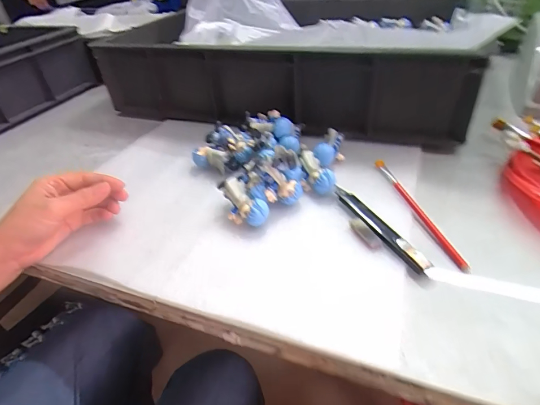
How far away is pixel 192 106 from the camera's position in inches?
22.24

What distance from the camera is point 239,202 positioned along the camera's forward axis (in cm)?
34.8

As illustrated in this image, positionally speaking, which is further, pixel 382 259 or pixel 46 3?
pixel 46 3

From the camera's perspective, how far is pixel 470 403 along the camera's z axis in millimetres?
220

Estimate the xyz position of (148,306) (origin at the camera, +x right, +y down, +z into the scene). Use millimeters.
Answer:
(-110, 93, 307)

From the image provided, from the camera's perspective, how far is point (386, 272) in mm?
298

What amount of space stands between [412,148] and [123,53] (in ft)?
1.510

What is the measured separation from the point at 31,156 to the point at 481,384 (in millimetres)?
641

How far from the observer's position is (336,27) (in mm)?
434

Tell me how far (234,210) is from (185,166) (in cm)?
14.0

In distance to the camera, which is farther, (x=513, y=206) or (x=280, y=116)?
(x=280, y=116)

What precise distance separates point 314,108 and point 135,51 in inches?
11.66

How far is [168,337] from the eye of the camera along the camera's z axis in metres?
1.076

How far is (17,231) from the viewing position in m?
0.314

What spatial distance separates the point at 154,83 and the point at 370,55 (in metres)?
0.339

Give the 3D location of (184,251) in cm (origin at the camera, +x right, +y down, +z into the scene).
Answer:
(-8.5, 4.8, 33.8)

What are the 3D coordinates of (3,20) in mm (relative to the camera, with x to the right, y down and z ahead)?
(-725, -495, 927)

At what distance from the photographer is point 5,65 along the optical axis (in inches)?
23.21

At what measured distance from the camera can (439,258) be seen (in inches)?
12.08

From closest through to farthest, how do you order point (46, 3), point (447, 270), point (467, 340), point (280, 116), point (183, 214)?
point (467, 340) < point (447, 270) < point (183, 214) < point (280, 116) < point (46, 3)

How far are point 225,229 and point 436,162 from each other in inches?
11.16

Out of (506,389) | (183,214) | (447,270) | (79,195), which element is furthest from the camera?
(183,214)

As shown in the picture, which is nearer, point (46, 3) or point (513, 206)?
point (513, 206)
